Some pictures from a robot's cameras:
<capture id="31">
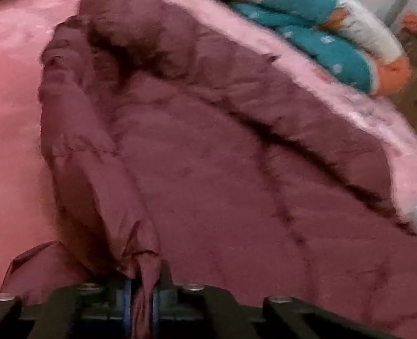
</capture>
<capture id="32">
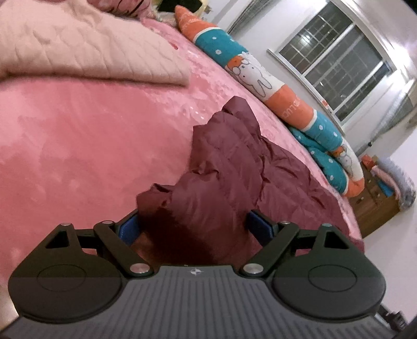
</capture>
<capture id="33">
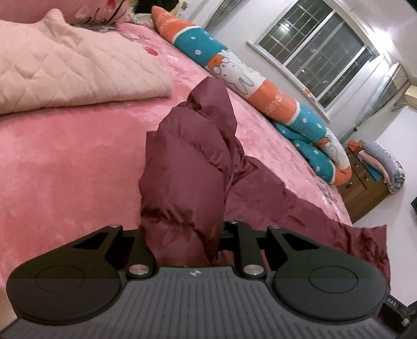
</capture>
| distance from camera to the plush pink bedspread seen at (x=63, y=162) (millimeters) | 158 |
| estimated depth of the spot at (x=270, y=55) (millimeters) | 1961 |
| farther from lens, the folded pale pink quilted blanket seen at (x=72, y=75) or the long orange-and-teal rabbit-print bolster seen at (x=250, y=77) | long orange-and-teal rabbit-print bolster |
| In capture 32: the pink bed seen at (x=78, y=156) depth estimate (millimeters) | 150 |
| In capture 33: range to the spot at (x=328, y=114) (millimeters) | 2016 |
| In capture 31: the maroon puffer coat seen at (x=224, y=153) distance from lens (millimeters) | 325 |
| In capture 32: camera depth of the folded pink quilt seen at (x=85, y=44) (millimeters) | 188 |
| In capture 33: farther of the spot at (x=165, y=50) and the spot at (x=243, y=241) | spot at (x=165, y=50) |
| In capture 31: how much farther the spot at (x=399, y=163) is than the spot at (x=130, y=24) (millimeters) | 391 |
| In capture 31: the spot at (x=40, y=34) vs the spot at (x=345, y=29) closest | spot at (x=40, y=34) |
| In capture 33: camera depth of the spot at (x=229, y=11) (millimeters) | 1683 |
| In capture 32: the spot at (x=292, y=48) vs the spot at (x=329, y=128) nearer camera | spot at (x=329, y=128) |
